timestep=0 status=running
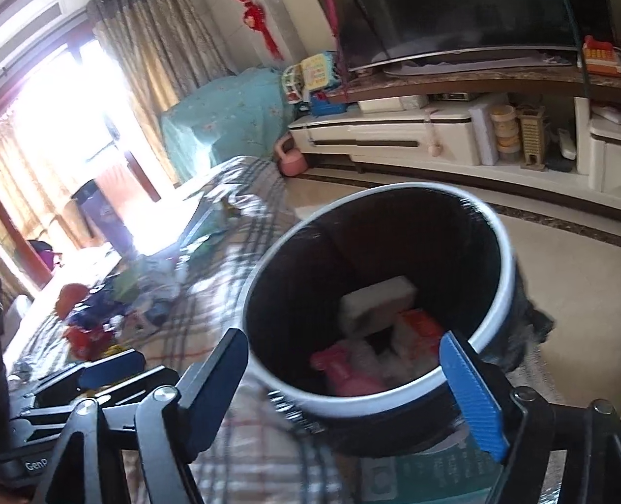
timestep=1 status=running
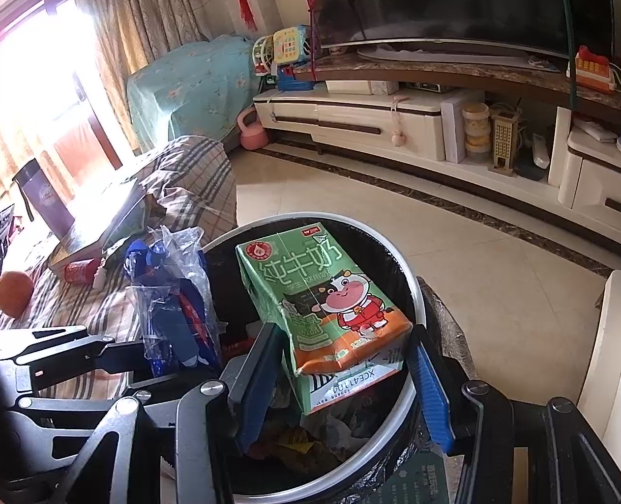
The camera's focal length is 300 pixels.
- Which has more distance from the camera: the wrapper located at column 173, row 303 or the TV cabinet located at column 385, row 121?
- The TV cabinet.
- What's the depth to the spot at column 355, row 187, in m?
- Approximately 1.16 m.
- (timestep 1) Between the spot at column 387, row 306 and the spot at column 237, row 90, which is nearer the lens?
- The spot at column 387, row 306.
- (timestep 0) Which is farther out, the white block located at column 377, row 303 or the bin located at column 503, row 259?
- The white block.
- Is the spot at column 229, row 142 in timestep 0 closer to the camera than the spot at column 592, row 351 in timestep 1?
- No.
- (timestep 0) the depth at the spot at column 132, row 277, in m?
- Approximately 0.33 m.
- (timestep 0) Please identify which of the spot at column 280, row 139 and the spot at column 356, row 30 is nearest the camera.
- The spot at column 356, row 30.
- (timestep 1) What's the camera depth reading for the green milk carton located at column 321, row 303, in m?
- Approximately 0.12 m.
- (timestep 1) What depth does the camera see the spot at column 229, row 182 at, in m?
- Approximately 0.68 m.
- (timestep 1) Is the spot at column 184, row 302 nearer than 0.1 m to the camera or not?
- No.
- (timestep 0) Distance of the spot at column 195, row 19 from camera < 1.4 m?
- No.
